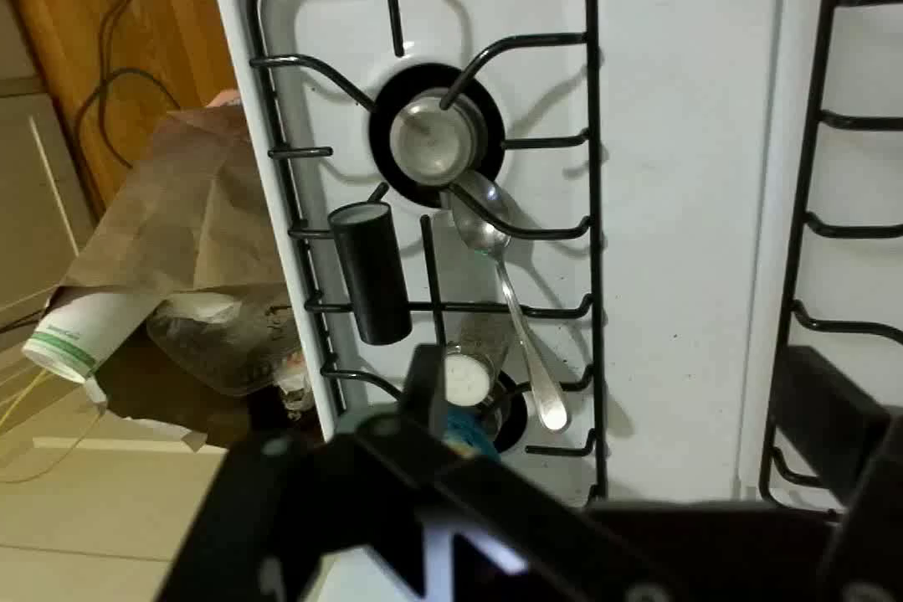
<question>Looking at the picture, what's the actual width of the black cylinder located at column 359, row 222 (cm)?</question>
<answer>Somewhere near 3.7 cm.</answer>
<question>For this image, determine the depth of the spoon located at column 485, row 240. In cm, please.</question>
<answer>The camera is 43.7 cm from the spoon located at column 485, row 240.</answer>
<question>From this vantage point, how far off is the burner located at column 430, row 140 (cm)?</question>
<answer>About 42.6 cm from the camera.</answer>
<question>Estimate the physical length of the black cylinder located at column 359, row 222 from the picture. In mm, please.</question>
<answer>98 mm.</answer>
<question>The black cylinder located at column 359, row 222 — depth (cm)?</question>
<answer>The depth is 38.3 cm.</answer>
